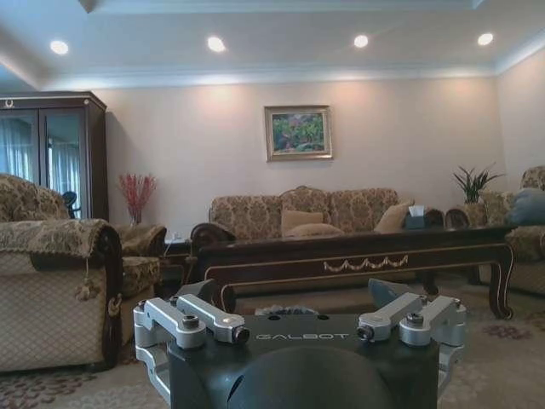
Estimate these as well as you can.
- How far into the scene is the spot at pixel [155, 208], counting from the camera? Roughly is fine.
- 3.8 meters
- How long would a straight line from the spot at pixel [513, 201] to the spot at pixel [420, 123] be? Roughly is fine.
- 1.9 meters
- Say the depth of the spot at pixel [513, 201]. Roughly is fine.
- 2.5 meters
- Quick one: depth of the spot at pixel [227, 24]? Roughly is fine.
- 3.2 meters
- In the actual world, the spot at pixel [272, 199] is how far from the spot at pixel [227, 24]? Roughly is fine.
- 1.8 meters
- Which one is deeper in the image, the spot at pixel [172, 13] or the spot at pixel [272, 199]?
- the spot at pixel [272, 199]
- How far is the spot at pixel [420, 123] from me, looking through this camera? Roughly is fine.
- 4.1 meters
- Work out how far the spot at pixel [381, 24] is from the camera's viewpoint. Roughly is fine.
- 3.3 meters
